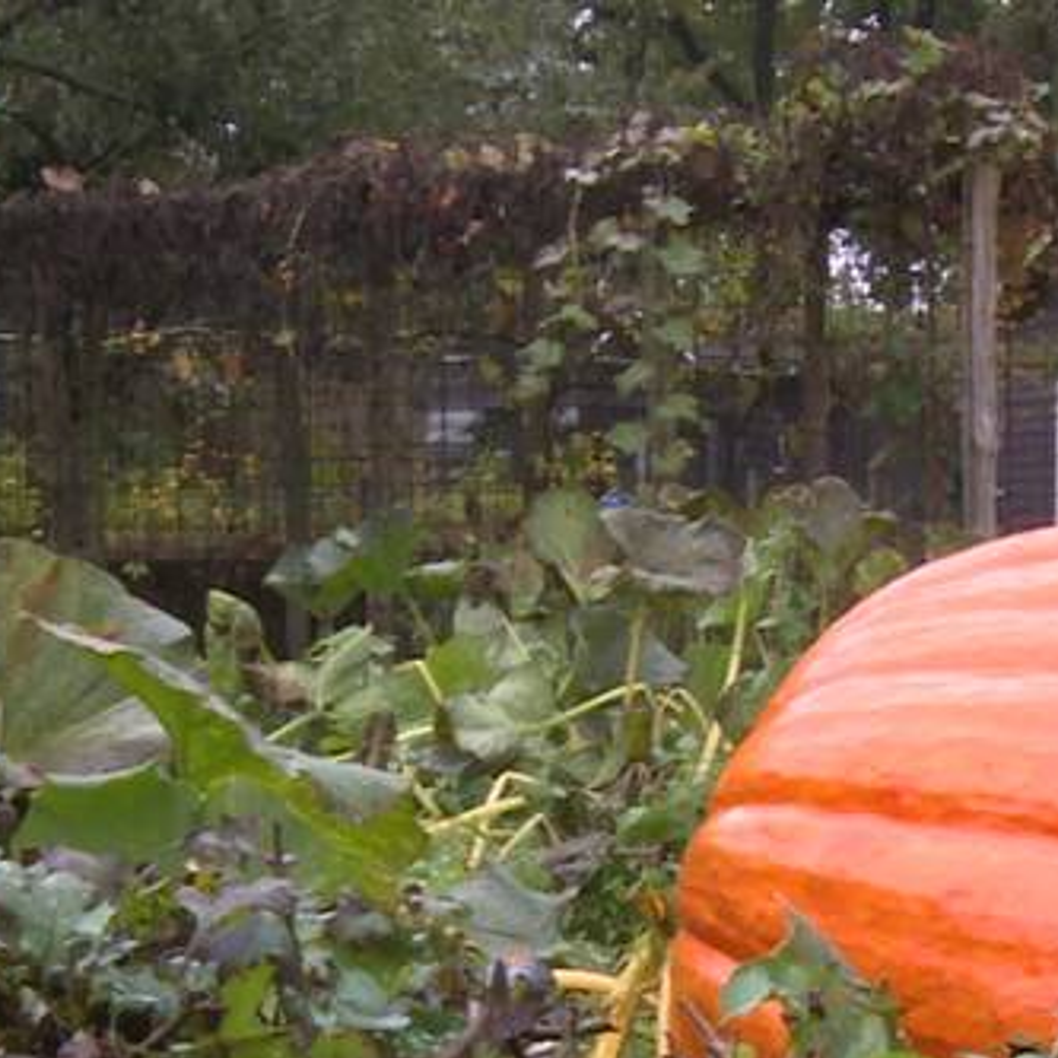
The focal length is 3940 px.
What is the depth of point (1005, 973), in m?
3.228
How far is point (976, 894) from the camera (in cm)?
324.5
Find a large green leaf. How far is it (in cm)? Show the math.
Position in the image: (271, 779)
Endpoints: (46, 627), (401, 872)
Apparent span = √((401 − 46)² + (872 − 627)²) = 431 px
True span ≈ 30.6 cm
Depth = focal length × true span / apparent span = 3940 × 30.6 / 431 = 279.7 cm
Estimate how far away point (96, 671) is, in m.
2.817
